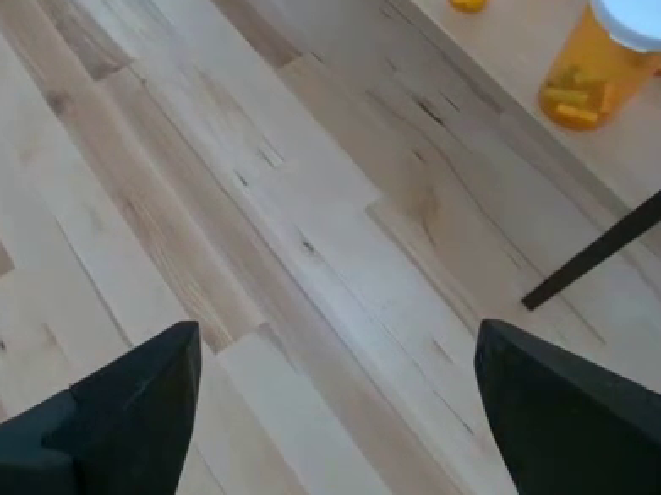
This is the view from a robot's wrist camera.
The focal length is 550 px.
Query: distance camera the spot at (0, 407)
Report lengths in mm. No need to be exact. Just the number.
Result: 359
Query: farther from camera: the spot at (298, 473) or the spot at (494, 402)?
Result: spot at (298, 473)
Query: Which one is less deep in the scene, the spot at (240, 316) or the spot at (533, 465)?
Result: spot at (533, 465)
